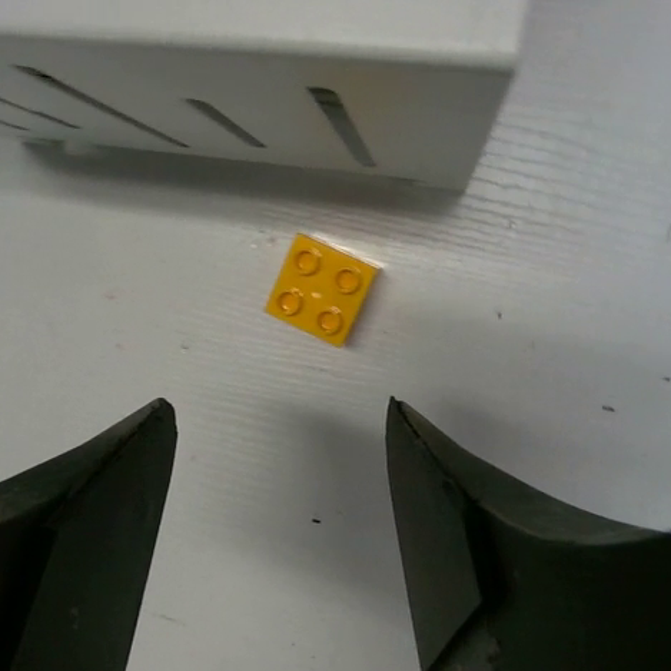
1. Answer left or right: which side of the hand is the yellow lego at column 321, row 289 on in the photo?
right
2. If the gripper travels 4 centimetres the way it's pointing, do its fingertips pass the point level with the yellow lego at column 321, row 289? (yes/no)
no
